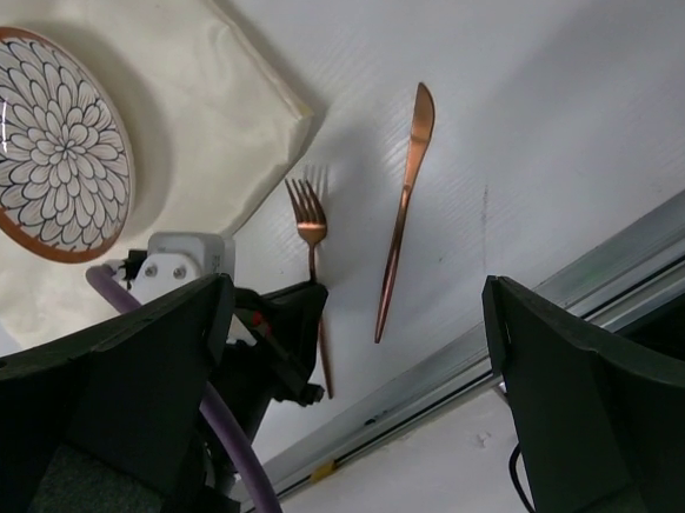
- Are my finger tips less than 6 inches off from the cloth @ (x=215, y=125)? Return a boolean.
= False
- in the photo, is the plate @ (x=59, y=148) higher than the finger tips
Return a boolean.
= True
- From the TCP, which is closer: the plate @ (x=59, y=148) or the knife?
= knife
